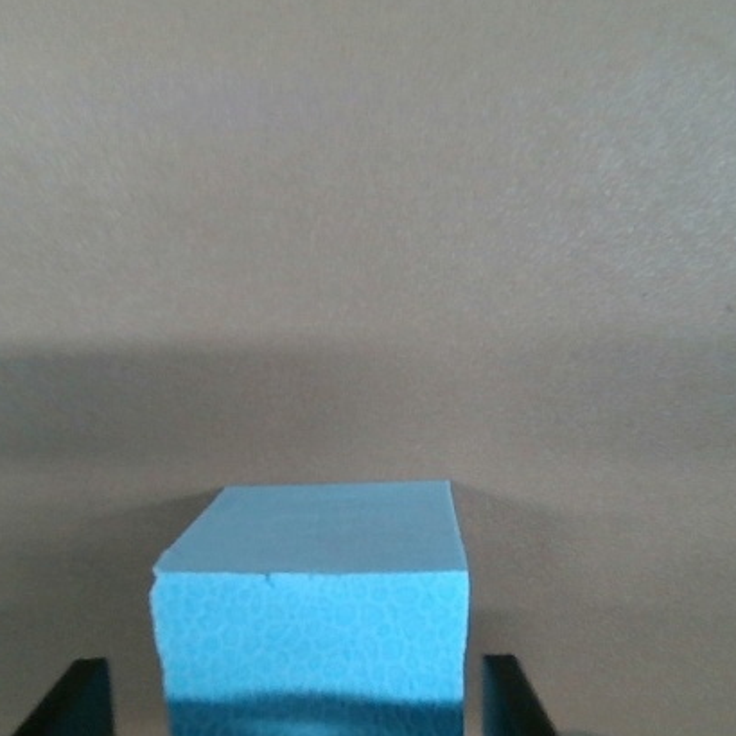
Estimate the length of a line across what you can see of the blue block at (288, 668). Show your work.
Actual size ≈ 5.2 cm
Endpoints: (164, 669), (462, 667)
Apparent size = √((462 − 164)² + (669 − 667)²) = 298 px
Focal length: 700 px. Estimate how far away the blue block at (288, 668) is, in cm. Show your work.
Depth = focal length × actual size / apparent size = 700 × 5.2 / 298 = 12.2 cm
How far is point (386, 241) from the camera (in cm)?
16.7
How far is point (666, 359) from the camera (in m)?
0.168
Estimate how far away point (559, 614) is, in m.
0.181
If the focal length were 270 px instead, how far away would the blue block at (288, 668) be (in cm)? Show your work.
Depth = focal length × actual size / apparent size = 270 × 5.2 / 298 = 4.7 cm
